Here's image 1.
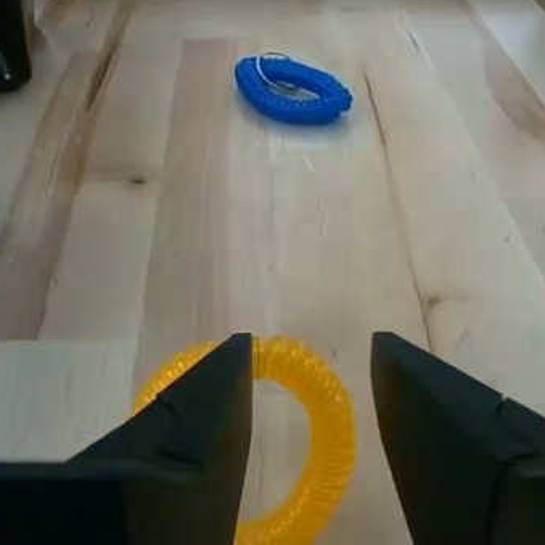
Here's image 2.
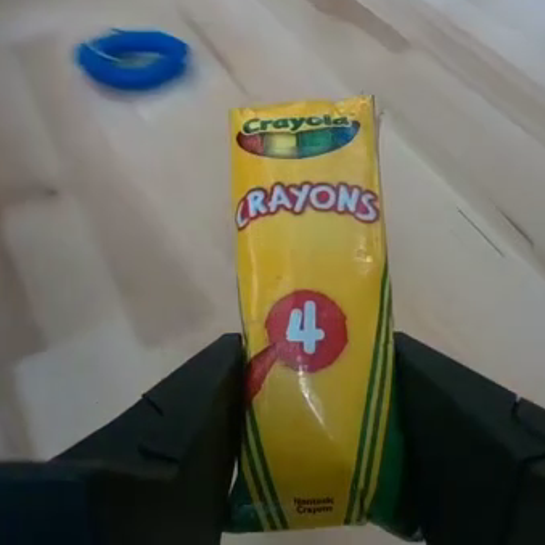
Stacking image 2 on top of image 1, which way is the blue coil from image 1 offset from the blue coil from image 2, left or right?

right

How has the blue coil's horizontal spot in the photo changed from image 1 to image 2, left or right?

left

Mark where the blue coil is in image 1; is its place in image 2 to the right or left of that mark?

left

